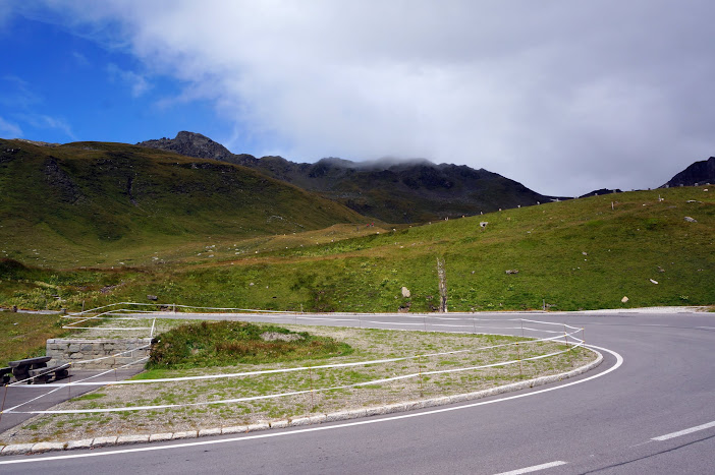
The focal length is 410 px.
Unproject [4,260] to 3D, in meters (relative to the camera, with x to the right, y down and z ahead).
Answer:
(-42.63, 2.83, 49.19)

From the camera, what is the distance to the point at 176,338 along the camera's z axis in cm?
2116

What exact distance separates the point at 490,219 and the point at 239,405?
226ft

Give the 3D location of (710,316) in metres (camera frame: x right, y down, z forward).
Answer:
(26.63, 5.99, 30.72)

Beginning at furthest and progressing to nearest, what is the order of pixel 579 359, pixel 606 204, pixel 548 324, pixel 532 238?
1. pixel 606 204
2. pixel 532 238
3. pixel 548 324
4. pixel 579 359

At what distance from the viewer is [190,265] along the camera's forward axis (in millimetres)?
73125

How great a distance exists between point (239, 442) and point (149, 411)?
3.93 metres

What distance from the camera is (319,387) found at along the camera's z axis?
1356 centimetres

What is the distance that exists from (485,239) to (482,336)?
136 ft

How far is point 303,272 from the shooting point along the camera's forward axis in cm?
5659

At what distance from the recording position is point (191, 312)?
42594mm

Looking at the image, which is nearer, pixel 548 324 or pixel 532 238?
pixel 548 324

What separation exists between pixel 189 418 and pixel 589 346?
18749 mm

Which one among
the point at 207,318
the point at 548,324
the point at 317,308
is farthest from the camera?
the point at 317,308

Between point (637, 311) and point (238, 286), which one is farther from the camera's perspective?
point (238, 286)

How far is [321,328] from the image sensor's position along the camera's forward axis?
2997cm

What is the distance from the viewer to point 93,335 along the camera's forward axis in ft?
77.9

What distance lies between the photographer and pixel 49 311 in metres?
34.3

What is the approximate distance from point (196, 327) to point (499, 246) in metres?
46.1

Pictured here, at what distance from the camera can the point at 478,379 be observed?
13703 millimetres

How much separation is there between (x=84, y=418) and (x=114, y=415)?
0.70 metres

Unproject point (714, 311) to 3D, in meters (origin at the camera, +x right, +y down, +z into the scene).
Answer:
(29.21, 6.08, 33.31)

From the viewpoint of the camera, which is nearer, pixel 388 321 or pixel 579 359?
pixel 579 359
